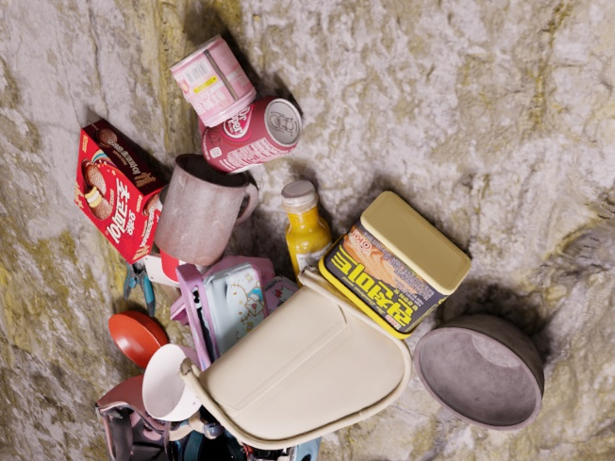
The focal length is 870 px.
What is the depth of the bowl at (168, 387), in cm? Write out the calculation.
Edge pixels: (171, 343), (171, 421)
True size ~ 10.7 cm
Size in pixels = 421 - 343 = 78 px
Distance from the camera = focal length * true size / size in pixels = 870 * 10.7 / 78 = 119.3 cm
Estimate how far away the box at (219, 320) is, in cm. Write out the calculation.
Edge pixels: (267, 259), (203, 370)
True size ~ 16.0 cm
Size in pixels = sqrt((267 - 203)**2 + (370 - 259)**2) = 128 px
Distance from the camera = focal length * true size / size in pixels = 870 * 16.0 / 128 = 108.8 cm
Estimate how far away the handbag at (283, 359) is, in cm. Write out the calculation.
Edge pixels: (230, 432), (372, 319)
True size ~ 21.5 cm
Size in pixels = sqrt((372 - 230)**2 + (432 - 319)**2) = 181 px
Distance from the camera = focal length * true size / size in pixels = 870 * 21.5 / 181 = 103.3 cm
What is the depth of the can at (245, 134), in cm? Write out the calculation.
Edge pixels: (205, 159), (300, 112)
True size ~ 11.5 cm
Size in pixels = sqrt((300 - 205)**2 + (159 - 112)**2) = 106 px
Distance from the camera = focal length * true size / size in pixels = 870 * 11.5 / 106 = 94.4 cm
